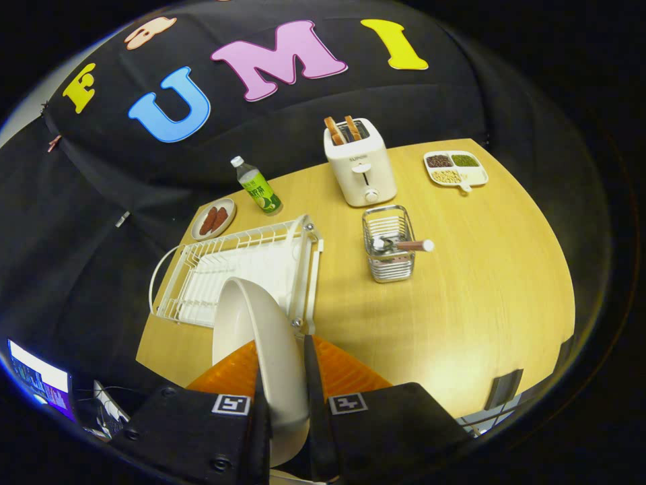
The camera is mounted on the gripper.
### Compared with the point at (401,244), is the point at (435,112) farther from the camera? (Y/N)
Y

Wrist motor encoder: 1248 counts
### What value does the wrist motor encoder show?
1248 counts

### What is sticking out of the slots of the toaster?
Two slices of bread

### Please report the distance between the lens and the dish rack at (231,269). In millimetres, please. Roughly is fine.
517 millimetres

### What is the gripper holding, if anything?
It is holding a white plate or shallow dish.

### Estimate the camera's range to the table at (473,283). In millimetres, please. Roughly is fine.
302 millimetres

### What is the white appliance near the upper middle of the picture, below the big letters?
A toaster

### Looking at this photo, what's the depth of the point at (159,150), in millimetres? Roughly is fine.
610 millimetres

